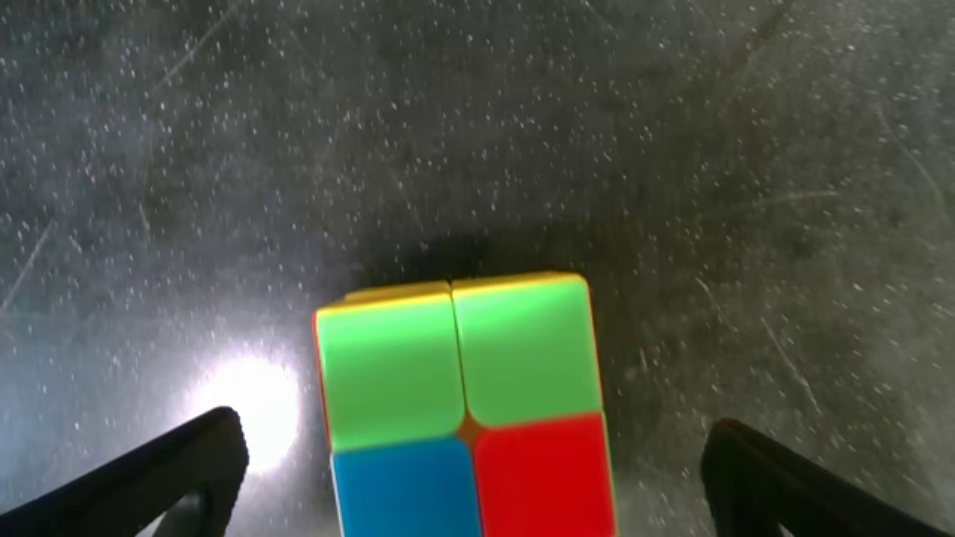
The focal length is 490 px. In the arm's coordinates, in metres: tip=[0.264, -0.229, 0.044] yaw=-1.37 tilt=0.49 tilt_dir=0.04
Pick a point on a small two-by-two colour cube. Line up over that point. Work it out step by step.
Small two-by-two colour cube: at (463, 403)
Where the gripper would land: (474, 416)
Error right in the picture ≈ -0.003 m
Error up in the picture ≈ 0.003 m
Picture right, in the arm's axes = (cos(yaw), sin(yaw)) = (cos(-1.37), sin(-1.37)) = (0.199, -0.980)
Picture up, in the arm's axes = (-sin(yaw), cos(yaw)) = (0.980, 0.199)
Move = error right × picture right + error up × picture up = -0.003 × (0.199, -0.980) + 0.003 × (0.980, 0.199) = (0.002, 0.004) m
New position = tip + move = (0.264, -0.229) + (0.002, 0.004) = (0.266, -0.225) m
Distance to move = √(0.002² + 0.004²) = 0.004 m
Lined up already (within 0.02 m)? 0.004 < 0.02, so yes
